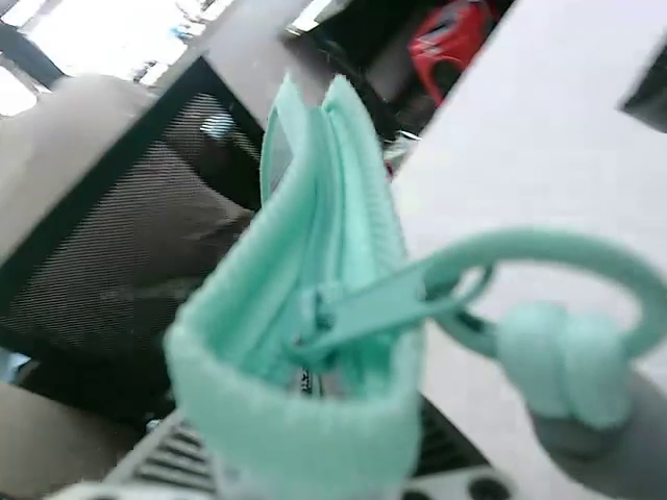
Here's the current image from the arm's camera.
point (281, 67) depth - 2189 mm
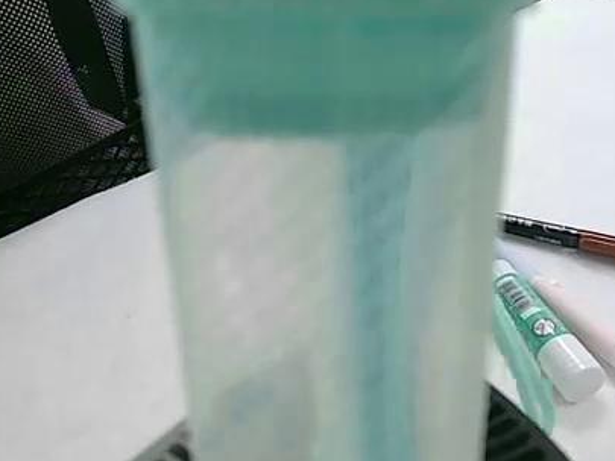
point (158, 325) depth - 325 mm
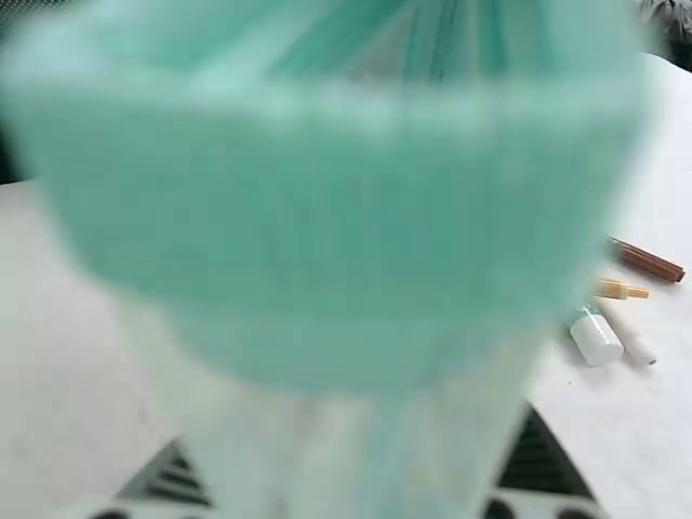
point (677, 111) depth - 520 mm
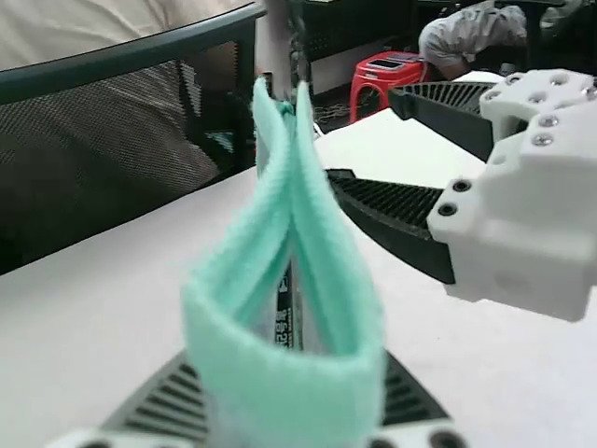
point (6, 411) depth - 309 mm
